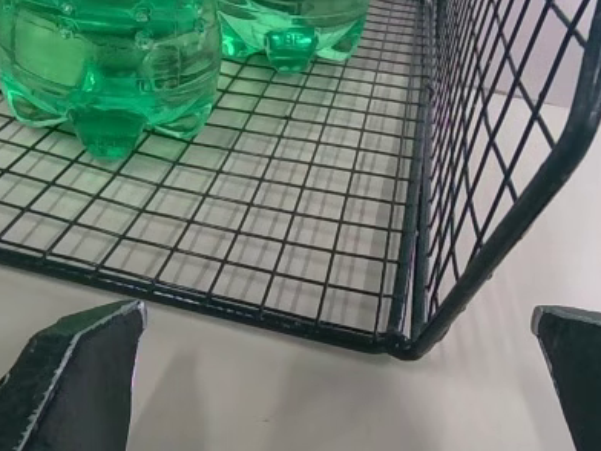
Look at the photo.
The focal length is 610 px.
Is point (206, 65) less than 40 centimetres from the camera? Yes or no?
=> Yes
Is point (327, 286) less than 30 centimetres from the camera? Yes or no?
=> Yes
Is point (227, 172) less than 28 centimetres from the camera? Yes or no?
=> Yes
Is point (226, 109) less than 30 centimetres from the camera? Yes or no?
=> Yes
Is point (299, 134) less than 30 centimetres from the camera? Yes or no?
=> Yes
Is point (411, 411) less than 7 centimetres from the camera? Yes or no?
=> No
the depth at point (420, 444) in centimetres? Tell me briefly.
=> Approximately 12.0 centimetres.
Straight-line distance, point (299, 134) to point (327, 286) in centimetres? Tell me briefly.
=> Estimated: 7.5 centimetres.
